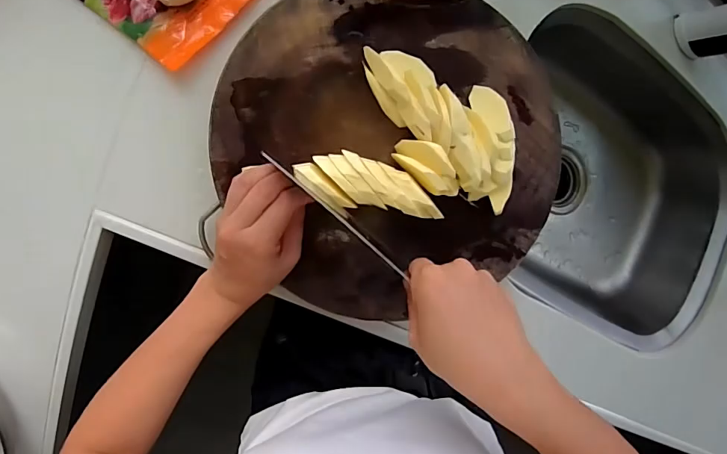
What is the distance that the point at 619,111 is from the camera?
70.8 cm

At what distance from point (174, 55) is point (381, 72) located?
0.196 meters

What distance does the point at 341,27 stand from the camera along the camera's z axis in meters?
0.389

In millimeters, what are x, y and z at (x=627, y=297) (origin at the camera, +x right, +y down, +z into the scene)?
(475, 105, 711)

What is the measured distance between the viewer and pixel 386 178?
385 mm

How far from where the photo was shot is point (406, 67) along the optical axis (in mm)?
391

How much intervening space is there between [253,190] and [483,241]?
227 mm

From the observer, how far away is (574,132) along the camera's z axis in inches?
27.83

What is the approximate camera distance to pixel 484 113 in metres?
0.405

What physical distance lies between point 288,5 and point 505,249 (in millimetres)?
305

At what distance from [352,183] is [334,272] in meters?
0.089

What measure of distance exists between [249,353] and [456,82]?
0.449 metres

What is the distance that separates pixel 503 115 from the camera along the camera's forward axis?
1.336ft

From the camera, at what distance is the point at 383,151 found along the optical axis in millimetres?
409

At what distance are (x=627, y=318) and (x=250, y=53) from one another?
72.3 cm

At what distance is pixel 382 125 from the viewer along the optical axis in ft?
1.337

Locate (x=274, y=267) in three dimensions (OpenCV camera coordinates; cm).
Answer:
(-7.3, 3.4, 37.2)

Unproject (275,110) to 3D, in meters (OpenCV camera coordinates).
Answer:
(-0.075, -0.104, 0.394)
